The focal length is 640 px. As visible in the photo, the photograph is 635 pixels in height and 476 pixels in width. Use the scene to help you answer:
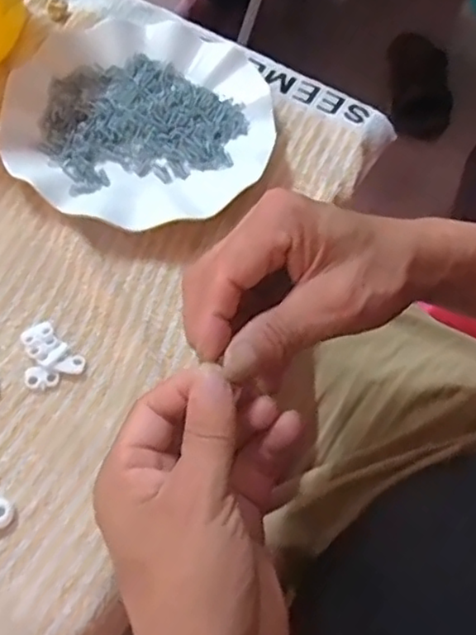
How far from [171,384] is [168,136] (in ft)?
0.674

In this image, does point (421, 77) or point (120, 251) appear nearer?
point (120, 251)

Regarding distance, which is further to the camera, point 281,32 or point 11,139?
point 281,32

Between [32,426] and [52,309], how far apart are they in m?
0.070

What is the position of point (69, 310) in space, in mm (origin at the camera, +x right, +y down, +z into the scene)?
(-100, -5, 381)

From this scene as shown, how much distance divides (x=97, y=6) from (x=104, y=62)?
0.074m

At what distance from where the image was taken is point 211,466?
0.277 m

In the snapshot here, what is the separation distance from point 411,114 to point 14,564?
1679 mm

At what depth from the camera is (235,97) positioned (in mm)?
454

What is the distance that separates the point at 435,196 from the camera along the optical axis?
1.836 m

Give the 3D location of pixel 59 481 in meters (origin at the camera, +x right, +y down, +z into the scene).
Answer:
(-0.092, 0.083, 0.340)

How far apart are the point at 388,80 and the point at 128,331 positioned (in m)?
1.562

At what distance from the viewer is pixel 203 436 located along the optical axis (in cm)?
28.4

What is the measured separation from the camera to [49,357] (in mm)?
364

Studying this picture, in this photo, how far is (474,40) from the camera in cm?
153.4

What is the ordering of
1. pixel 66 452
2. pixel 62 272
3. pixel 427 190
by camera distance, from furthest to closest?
pixel 427 190, pixel 62 272, pixel 66 452

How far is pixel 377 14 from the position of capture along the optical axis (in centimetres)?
154.7

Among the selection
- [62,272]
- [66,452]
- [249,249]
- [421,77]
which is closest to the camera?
[249,249]

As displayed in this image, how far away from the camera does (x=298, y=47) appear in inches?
66.62

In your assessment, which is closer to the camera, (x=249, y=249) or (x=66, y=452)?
(x=249, y=249)

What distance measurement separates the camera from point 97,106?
1.430 ft

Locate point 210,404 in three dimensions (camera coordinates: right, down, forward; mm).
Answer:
(-12, 37, 289)

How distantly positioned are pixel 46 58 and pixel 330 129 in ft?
0.707
